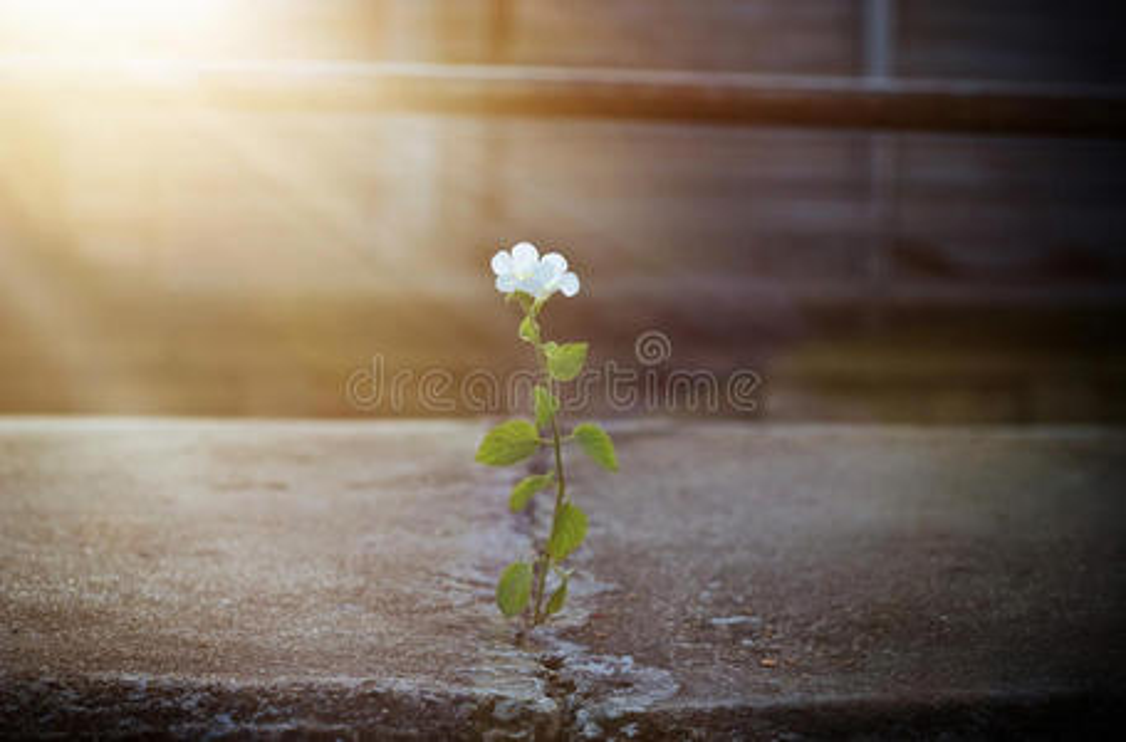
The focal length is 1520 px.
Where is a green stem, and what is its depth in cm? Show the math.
Pixel: (558, 500)
Endpoints: (538, 340), (538, 624)
Size in the image = 624 - 340 = 284 px
True size ≈ 9.8 cm
Distance = focal length * true size / size in the image = 1520 * 9.8 / 284 = 52.5 cm
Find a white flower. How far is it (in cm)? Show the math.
Pixel: (533, 273)
Endpoints: (493, 263), (577, 283)
Size in the image = sqrt((577 - 493)^2 + (283 - 263)^2) = 86 px
True size ≈ 2.9 cm
Distance = focal length * true size / size in the image = 1520 * 2.9 / 86 = 51.3 cm
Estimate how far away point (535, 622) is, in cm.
52.8
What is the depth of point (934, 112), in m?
0.772
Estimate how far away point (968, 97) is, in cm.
76.4
